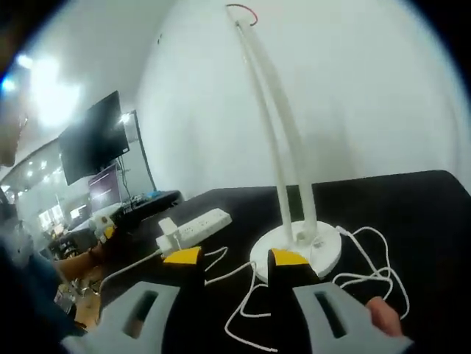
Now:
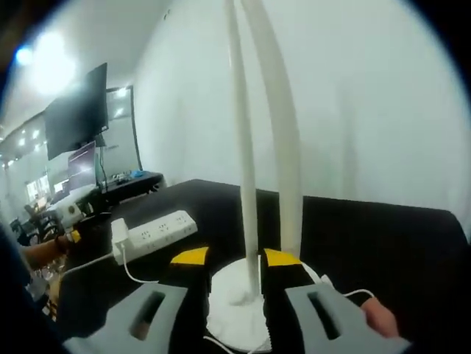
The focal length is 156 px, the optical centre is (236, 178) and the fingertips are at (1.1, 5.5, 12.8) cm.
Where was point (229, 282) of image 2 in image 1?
[271, 243]
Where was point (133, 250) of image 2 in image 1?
[180, 243]
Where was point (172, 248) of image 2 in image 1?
[214, 237]
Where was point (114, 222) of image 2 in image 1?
[161, 221]
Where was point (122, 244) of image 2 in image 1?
[174, 235]
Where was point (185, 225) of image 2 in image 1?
[222, 217]
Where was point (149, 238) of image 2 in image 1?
[192, 232]
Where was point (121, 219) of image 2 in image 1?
[167, 218]
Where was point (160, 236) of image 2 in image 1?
[202, 229]
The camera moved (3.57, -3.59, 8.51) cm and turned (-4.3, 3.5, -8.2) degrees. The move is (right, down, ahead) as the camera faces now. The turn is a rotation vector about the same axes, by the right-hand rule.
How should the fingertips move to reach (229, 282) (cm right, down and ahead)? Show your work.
Match in image 1: (271, 243)
Lens distortion: too large to triangulate
Depth by eye ~ 16.8 cm
Right of the camera ~ -1.0 cm
Down from the camera ~ 13.3 cm
From the fingertips = (right, down, depth) - fingertips = (-1.0, 13.3, 16.8) - (1.1, 5.5, 12.8) = (-2.1, 7.8, 4.0) cm
Between the fingers? no
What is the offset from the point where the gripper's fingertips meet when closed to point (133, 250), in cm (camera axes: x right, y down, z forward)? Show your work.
Match in image 1: (180, 243)
Lens distortion: too large to triangulate
Depth by eye ~ 22.7 cm
Right of the camera ~ -19.9 cm
Down from the camera ~ 13.9 cm
From the fingertips = (right, down, depth) - fingertips = (-19.9, 13.9, 22.7) - (1.1, 5.5, 12.8) = (-21.0, 8.4, 9.9) cm
Between the fingers? no
